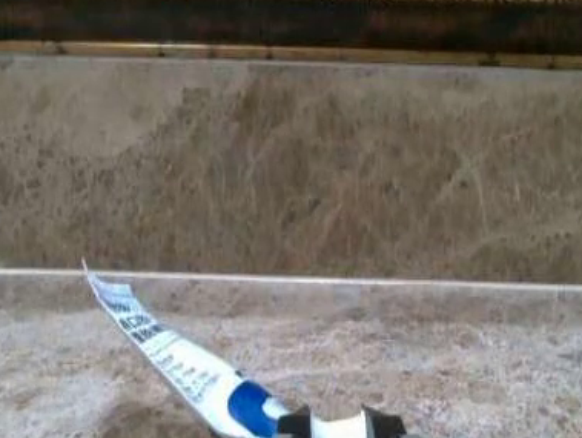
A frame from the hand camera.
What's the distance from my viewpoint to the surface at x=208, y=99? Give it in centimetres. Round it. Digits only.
36
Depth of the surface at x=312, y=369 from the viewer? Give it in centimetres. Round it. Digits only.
30
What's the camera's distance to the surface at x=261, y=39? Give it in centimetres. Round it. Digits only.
35
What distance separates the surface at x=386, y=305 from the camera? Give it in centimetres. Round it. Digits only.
35
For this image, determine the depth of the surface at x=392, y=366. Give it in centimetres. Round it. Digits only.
30
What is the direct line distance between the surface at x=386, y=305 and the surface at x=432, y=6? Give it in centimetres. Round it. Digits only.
15
